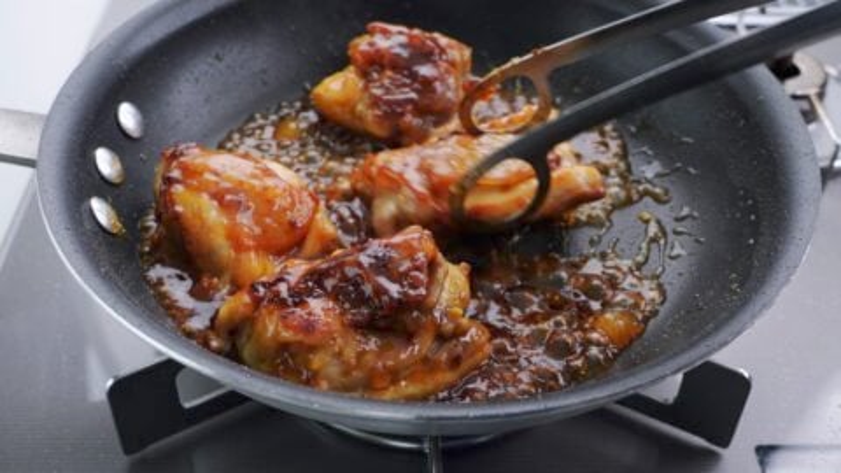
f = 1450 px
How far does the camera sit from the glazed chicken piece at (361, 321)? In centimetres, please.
Approx. 51.4 centimetres

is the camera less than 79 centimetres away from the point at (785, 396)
Yes

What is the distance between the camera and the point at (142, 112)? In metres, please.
Approx. 0.618 metres

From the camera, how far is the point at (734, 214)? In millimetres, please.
Approx. 595 millimetres

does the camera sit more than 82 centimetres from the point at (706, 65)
No

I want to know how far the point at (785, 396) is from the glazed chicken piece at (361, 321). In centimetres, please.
Approx. 18.6 centimetres

